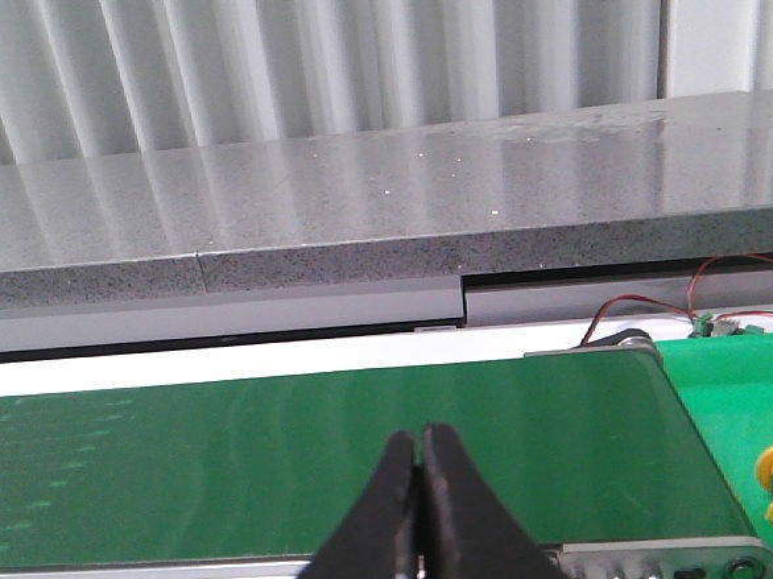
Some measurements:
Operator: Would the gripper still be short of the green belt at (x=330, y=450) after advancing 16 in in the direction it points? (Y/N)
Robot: N
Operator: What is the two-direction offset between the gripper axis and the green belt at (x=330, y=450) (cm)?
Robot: Left by 4.8 cm and down by 11.7 cm
